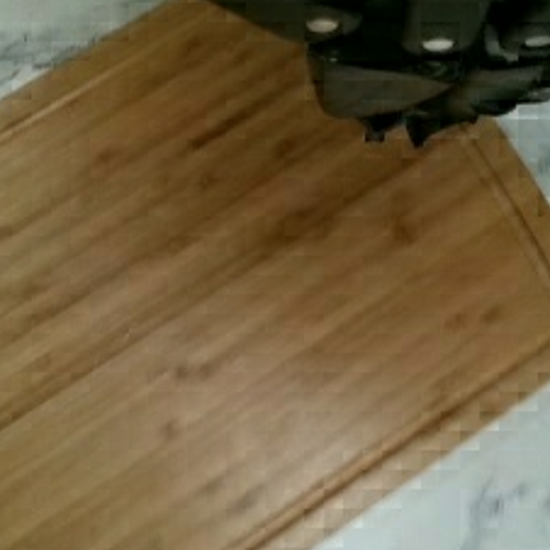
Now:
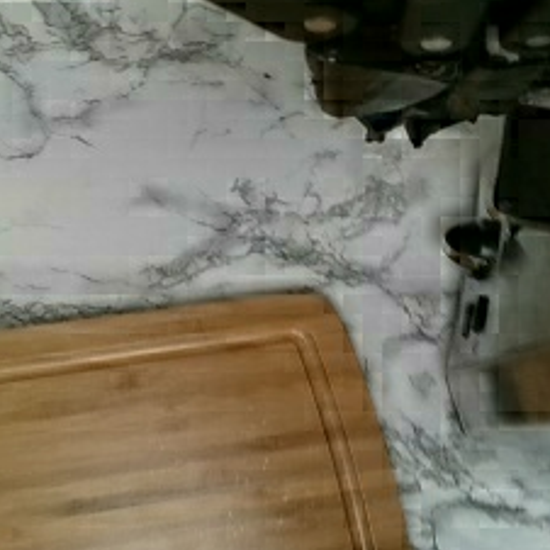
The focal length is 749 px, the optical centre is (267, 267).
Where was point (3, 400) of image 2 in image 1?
[109, 97]
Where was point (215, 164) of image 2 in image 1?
out of view
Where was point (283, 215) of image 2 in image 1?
out of view
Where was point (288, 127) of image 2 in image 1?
out of view
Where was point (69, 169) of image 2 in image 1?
out of view
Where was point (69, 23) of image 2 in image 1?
out of view
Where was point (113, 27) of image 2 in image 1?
out of view
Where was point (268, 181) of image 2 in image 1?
out of view
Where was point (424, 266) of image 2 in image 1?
out of view
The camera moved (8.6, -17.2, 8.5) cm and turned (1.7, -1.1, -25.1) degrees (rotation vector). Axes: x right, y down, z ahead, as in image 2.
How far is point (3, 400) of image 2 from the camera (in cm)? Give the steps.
Same point in image 1: (109, 97)
Lens distortion: small
Corrected for the turn = (109, 97) rotated by (-1.7, 1.1, 25.1) degrees = (206, 73)
Parallax in y = 73 − 400 = -327 px
Pixels from centre = 73 − 267 = -194 px
Depth = (focal length × move down − pixels from centre × move ahead) / parallax = (749 × (-17.2) − (-194) × 8.5) / (-327) = (-12882.8 − (-1649)) / (-327) = -11233.8 / (-327) = 34.4 cm
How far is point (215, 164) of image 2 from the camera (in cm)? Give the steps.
Same point in image 1: out of view, so can't triangulate
Estimated depth ≈ 39.7 cm
